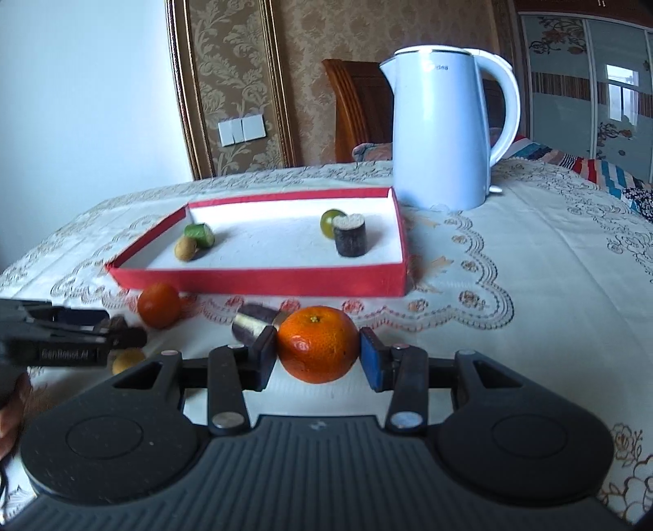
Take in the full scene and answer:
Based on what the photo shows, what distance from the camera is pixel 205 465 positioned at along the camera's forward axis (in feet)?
0.136

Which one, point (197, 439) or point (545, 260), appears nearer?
point (197, 439)

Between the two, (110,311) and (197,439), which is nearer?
(197,439)

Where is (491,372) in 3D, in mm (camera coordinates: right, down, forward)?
(50, 33, 72)

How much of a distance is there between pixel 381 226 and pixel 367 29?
1385mm

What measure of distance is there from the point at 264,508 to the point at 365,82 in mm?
1444

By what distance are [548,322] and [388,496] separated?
0.226m

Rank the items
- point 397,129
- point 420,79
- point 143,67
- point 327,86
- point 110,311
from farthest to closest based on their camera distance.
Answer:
point 327,86
point 143,67
point 397,129
point 420,79
point 110,311

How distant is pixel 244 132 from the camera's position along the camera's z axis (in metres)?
1.035

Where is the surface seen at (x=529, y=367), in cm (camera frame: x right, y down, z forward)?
(14.1, 7.2, 15.6)

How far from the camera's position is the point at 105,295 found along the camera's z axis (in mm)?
301

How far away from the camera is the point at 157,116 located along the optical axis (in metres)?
0.875

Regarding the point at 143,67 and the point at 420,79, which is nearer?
the point at 420,79

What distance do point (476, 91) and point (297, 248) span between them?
321mm

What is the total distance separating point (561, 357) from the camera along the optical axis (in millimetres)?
153

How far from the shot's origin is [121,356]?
7.03 inches

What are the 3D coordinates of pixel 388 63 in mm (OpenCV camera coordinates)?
(103, -278, 362)

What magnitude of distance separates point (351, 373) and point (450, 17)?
230.1 cm

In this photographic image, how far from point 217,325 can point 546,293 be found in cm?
28.9

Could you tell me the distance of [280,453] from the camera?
0.047 metres

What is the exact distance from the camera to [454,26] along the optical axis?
1475 millimetres

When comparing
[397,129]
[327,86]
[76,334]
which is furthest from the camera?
[327,86]

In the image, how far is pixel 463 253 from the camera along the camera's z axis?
0.288 metres
